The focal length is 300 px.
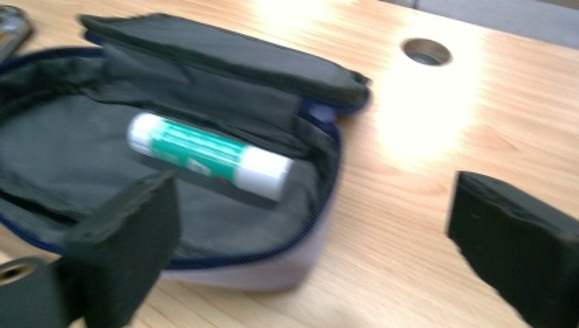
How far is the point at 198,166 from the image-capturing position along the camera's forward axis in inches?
6.75

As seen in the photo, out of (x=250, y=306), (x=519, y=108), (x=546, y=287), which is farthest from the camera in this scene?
(x=519, y=108)

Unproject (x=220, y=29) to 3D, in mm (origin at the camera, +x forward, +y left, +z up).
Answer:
(259, 60, 118)

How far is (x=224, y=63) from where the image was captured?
7.24 inches

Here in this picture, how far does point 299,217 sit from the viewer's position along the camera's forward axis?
0.542 feet

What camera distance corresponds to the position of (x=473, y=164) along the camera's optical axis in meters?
0.210

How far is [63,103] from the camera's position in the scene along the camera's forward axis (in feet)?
0.687

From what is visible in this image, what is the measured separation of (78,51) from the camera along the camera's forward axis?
205 millimetres

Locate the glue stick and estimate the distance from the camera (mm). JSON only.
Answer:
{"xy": [208, 156], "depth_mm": 168}

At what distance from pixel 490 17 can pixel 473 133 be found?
1935 millimetres

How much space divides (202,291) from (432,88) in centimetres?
24.1

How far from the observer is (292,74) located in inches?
6.87

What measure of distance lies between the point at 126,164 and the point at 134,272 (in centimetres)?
13.9

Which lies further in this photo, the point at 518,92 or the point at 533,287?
the point at 518,92

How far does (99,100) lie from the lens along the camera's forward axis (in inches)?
8.43

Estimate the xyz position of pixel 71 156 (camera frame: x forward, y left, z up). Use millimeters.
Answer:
(181, 134, 4)

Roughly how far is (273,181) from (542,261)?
0.384 ft

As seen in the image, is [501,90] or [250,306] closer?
[250,306]
